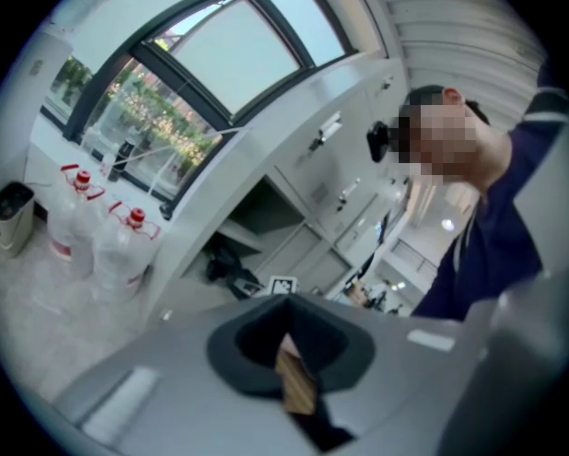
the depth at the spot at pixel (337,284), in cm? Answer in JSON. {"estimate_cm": 44.8}
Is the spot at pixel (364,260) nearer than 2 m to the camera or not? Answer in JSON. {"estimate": true}
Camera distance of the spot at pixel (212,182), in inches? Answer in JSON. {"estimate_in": 18.6}
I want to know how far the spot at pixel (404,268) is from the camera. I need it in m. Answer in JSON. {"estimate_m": 4.745}
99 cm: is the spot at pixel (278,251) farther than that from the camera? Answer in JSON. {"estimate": false}
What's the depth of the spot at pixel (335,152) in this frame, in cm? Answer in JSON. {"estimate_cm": 40.4}
